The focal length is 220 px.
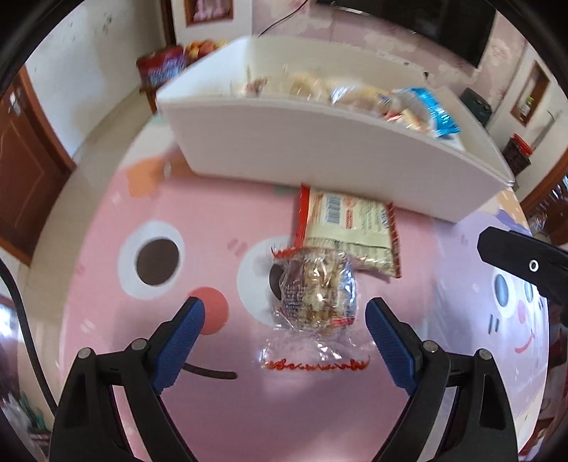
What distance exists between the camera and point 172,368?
6.9 cm

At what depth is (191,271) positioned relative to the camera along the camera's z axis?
0.150 m

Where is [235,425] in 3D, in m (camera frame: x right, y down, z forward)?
(-0.031, 0.121, 0.103)

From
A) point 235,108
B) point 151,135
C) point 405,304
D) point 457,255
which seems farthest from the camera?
point 151,135

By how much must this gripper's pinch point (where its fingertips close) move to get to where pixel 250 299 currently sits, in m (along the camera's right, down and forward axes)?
(-0.021, 0.005, 0.013)

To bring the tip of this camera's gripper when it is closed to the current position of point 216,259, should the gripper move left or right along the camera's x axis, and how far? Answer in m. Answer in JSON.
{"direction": "left", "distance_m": 0.048}

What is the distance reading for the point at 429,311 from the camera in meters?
0.142

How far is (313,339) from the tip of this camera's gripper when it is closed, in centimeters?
3.6

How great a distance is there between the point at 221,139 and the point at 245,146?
0.74 inches

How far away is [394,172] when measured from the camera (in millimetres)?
141

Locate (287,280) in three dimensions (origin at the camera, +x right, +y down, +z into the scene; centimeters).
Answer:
(0.3, 2.2, 12.2)

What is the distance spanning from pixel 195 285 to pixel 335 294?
96mm

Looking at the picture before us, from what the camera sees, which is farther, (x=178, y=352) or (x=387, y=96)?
(x=387, y=96)

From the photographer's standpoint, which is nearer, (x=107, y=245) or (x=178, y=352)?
(x=178, y=352)

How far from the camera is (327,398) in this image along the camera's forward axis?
11.5 cm

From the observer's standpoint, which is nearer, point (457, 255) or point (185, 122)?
point (185, 122)

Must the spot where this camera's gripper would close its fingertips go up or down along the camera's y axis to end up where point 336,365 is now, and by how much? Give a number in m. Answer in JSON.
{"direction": "down", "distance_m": 0.045}

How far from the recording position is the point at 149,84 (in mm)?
669

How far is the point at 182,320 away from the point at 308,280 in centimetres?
7.0

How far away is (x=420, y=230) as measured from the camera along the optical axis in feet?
0.573

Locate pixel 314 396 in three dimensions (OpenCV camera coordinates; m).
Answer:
(0.021, 0.101, 0.115)

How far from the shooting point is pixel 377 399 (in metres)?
0.112

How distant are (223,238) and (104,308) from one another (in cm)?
12.2

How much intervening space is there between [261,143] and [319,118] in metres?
0.047

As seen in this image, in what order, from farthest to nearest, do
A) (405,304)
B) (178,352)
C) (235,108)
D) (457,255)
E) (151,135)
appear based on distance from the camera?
1. (151,135)
2. (457,255)
3. (405,304)
4. (235,108)
5. (178,352)

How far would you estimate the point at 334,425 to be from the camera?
0.104 meters

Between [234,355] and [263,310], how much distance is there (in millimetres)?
37
